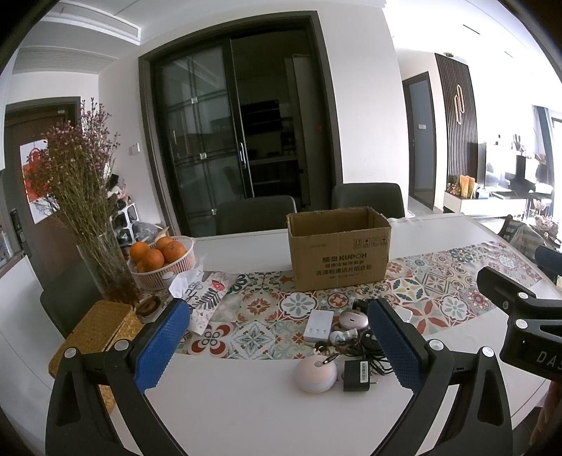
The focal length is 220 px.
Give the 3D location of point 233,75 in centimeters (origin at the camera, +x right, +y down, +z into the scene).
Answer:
(-36.0, -130.7, 134.1)

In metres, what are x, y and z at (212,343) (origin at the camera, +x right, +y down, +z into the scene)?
(-0.139, 0.221, 0.402)

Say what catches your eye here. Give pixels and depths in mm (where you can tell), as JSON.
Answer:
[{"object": "woven yellow box", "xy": [95, 333]}, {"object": "floral tissue pack", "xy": [207, 295], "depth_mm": 473}, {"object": "pink mouse-like case", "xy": [354, 319], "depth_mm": 379}, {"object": "black power adapter", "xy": [357, 375], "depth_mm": 269}, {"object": "open cardboard box", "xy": [339, 247], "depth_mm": 455}, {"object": "round pinkish dome", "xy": [315, 374], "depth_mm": 284}]

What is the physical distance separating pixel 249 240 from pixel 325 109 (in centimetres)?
128.1

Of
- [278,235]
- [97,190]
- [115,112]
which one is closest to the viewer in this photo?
[97,190]

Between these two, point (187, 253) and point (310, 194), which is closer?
point (187, 253)

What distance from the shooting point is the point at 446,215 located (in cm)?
79.3

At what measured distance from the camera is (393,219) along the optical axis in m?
0.829

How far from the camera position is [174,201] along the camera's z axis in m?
1.831

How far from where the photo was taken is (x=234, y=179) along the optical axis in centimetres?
174.9

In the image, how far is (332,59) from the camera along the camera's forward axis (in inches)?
45.71

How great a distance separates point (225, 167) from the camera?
1.705 meters

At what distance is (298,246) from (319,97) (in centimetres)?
161.1

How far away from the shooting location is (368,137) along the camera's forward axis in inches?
56.09

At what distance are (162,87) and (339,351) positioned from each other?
2.183 meters

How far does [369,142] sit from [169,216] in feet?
5.965

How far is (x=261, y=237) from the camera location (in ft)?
2.748

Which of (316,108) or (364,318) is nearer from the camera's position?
(364,318)
